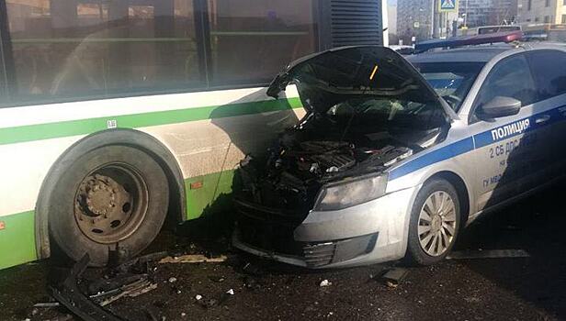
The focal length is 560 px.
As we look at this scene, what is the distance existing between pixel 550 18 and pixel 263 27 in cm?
7823

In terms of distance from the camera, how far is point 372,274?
4336mm

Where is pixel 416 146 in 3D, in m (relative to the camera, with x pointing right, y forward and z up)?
(1.04, 4.34, 0.11)

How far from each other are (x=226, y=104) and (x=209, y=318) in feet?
6.90

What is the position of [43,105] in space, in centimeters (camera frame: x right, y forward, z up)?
(-173, 405, 40)

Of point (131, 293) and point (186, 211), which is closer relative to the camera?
point (131, 293)

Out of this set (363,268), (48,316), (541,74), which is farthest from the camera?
(541,74)

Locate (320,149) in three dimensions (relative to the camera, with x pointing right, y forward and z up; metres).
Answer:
(0.32, 4.76, 0.10)

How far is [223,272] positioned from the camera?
4.50 meters

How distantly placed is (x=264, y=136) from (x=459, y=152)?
189 centimetres

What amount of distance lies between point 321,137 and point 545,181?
2301 mm

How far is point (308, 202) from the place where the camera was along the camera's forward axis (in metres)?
4.16

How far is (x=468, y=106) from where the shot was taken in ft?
15.5

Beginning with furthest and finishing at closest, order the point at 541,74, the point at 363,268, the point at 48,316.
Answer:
the point at 541,74, the point at 363,268, the point at 48,316

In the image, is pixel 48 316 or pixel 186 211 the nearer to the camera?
pixel 48 316

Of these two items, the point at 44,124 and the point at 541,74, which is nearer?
the point at 44,124

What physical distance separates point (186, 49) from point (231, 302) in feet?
7.40

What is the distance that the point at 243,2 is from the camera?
5270 millimetres

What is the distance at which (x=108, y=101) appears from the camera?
4402mm

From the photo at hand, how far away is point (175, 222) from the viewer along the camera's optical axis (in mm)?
5059

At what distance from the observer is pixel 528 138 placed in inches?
203

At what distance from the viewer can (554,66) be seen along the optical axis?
5.77 metres

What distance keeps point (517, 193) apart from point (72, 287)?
3.91 metres
